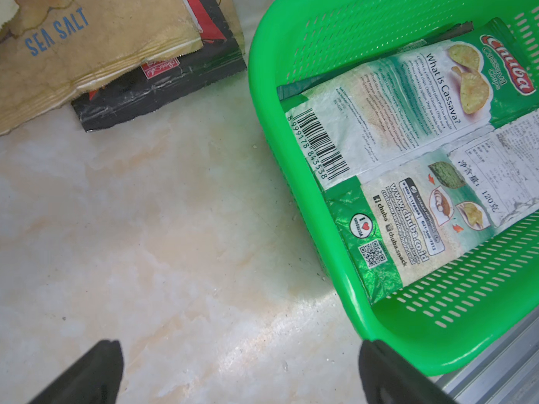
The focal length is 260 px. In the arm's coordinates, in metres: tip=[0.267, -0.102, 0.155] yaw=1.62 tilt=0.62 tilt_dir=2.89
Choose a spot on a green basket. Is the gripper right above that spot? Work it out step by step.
Green basket: pixel (374, 5)
Going straight down, the gripper lands at: (199, 279)
Offset right in the picture ≈ 0.124 m
Offset up in the picture ≈ 0.201 m
Picture right, in the arm's axes = (cos(yaw), sin(yaw)) = (cos(1.62), sin(1.62)) = (-0.049, 0.999)
Picture up, in the arm's axes = (-sin(yaw), cos(yaw)) = (-0.999, -0.049)
Move = offset right × picture right + offset up × picture up = 0.124 × (-0.049, 0.999) + 0.201 × (-0.999, -0.049) = (-0.207, 0.114) m
Target = tip + move = (0.267, -0.102) + (-0.207, 0.114) = (0.060, 0.012) m
Length of the move = √((-0.207)² + 0.114²) = 0.236 m
Lined up (within 0.02 m)? 0.236 ≥ 0.02, so no
